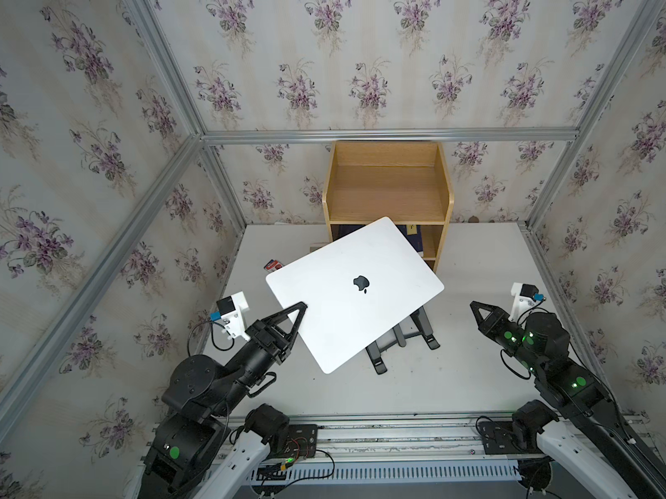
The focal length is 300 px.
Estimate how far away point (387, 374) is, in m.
0.847
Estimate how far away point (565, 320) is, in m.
0.984
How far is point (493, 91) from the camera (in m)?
0.895
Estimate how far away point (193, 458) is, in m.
0.405
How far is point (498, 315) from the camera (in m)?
0.631
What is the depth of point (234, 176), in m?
1.108
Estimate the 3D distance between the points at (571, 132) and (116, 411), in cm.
143.4
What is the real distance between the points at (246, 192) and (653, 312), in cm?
130.7
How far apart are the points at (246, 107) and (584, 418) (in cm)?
109.2
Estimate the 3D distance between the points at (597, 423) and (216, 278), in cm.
112.5
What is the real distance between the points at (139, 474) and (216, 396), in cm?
54.9
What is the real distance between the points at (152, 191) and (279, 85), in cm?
44.8
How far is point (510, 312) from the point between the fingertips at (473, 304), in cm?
10.8
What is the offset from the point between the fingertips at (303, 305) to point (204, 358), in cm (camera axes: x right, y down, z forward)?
-9.6, 4.4, -15.0
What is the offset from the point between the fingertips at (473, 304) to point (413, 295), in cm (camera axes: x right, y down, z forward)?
-15.6, -3.5, -9.7
